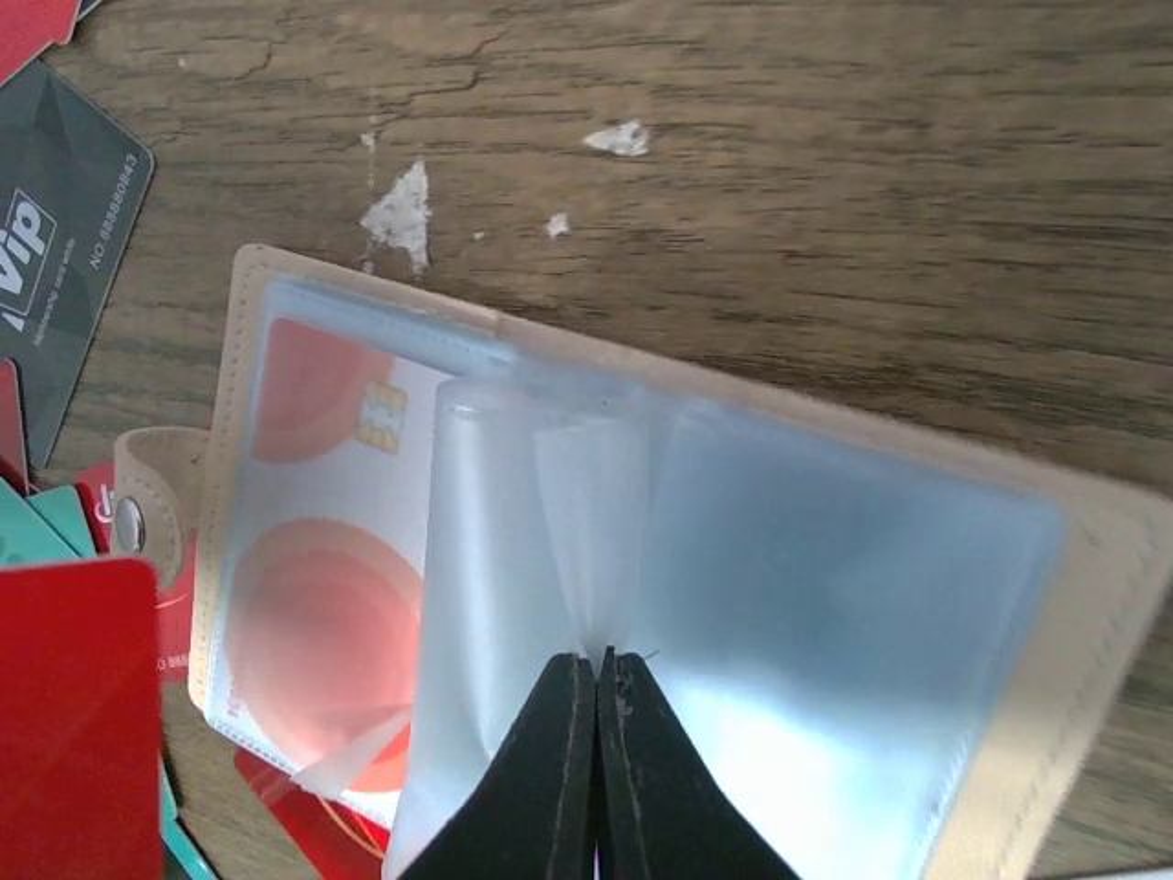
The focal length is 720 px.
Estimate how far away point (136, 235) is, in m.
0.152
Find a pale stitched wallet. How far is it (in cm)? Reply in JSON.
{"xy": [886, 615], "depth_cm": 10.4}
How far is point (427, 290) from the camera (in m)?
0.129
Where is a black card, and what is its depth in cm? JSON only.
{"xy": [76, 175], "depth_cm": 15.5}
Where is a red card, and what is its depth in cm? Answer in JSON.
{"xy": [79, 682], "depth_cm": 7.9}
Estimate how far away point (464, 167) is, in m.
0.123
